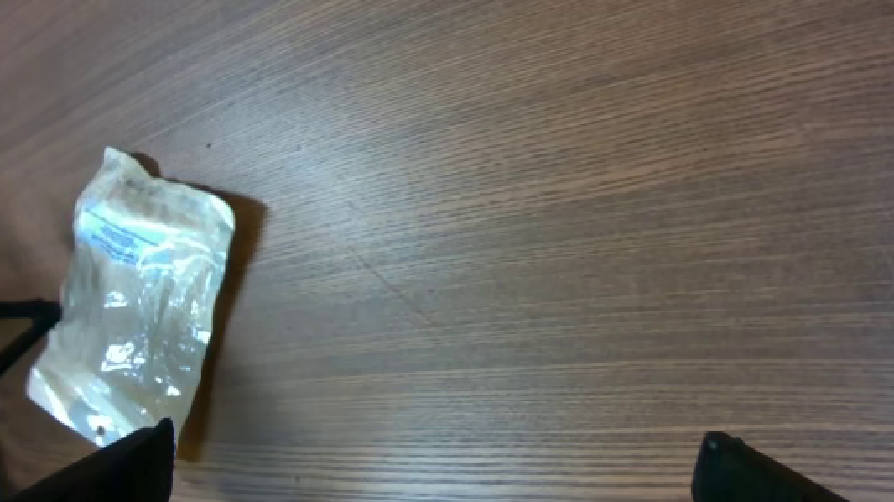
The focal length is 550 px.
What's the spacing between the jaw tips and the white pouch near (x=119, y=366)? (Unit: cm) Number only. 37.6
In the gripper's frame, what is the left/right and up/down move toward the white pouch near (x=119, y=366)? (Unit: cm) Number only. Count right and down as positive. [-22.9, 16.4]
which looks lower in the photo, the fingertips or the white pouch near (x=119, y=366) the fingertips
